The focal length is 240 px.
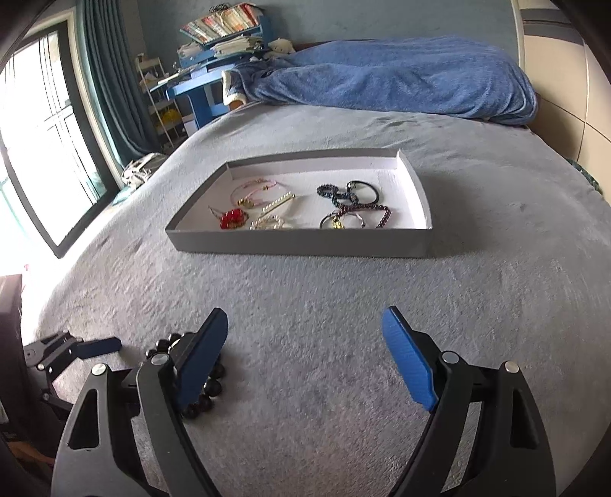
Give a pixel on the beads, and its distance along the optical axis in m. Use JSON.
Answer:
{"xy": [214, 387], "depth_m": 0.142}

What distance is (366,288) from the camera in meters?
0.196

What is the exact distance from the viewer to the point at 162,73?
140.0 centimetres

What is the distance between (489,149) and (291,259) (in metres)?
0.546

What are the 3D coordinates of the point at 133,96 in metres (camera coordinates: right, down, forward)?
(-1.426, -1.304, 1.261)

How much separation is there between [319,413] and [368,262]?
0.459 ft

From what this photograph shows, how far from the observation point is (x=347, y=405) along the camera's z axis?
5.09 inches

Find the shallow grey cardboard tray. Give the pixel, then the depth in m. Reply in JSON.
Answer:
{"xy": [306, 243], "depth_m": 0.218}

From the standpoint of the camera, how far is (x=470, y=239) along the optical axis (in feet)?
0.695

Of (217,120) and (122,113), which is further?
(122,113)

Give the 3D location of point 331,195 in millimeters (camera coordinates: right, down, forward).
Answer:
(36, -70, 291)

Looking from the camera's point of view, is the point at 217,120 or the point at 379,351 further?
the point at 217,120

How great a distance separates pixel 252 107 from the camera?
825 millimetres

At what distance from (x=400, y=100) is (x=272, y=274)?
853 millimetres

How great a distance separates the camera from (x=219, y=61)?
100.2 cm

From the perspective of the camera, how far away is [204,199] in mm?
325

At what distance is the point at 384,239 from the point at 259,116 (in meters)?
0.806

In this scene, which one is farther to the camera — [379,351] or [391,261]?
[391,261]

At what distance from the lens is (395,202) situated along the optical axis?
0.890 feet
